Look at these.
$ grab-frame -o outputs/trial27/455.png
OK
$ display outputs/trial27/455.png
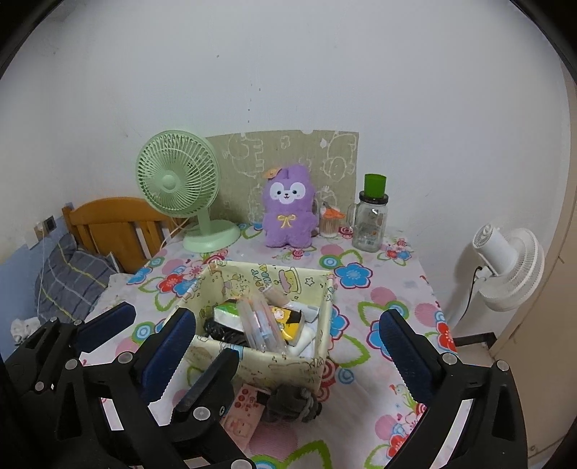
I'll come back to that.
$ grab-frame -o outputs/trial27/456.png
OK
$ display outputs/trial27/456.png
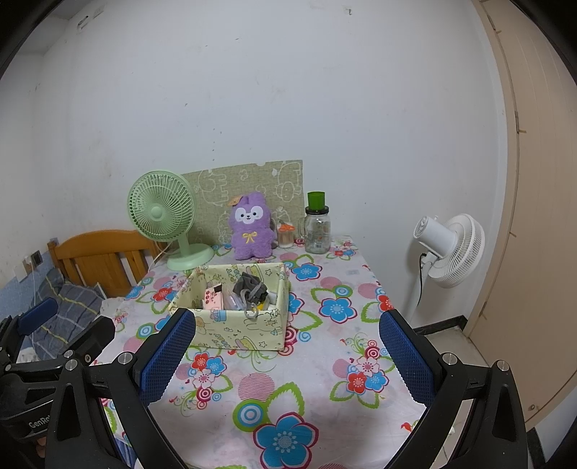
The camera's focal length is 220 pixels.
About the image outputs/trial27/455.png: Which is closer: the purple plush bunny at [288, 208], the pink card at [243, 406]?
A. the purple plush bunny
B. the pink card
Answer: B
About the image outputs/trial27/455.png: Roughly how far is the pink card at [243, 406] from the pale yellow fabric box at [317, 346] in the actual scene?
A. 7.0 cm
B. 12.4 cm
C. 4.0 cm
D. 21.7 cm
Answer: B
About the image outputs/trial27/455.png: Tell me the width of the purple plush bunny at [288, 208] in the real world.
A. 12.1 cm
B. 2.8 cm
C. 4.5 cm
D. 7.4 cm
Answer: A
